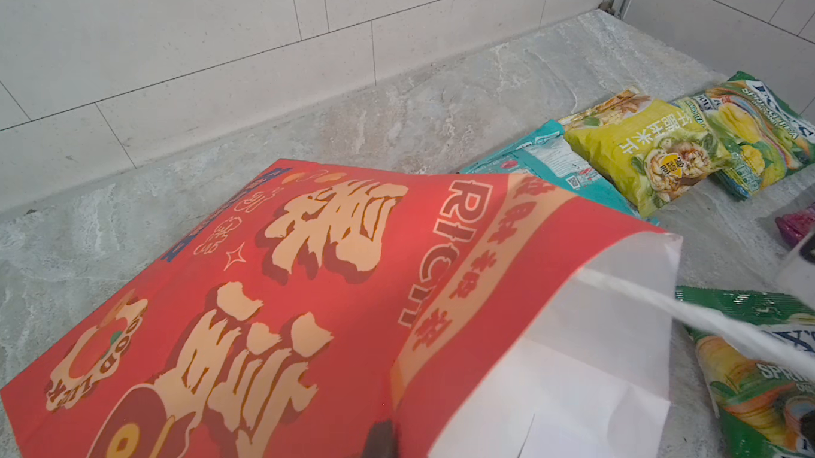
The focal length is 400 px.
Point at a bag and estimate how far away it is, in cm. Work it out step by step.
Location: (644, 140)
Edges: (614, 97), (680, 195)
Apparent size = √((680 - 614)² + (195 - 97)²) = 118 px
Physical size ≈ 13.5 cm
Depth = focal length × physical size / apparent size = 400 × 13.5 / 118 = 45.8 cm
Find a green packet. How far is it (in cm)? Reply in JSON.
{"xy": [772, 140], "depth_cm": 44.7}
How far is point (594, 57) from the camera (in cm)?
56.7
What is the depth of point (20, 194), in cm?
44.1
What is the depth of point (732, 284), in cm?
34.5
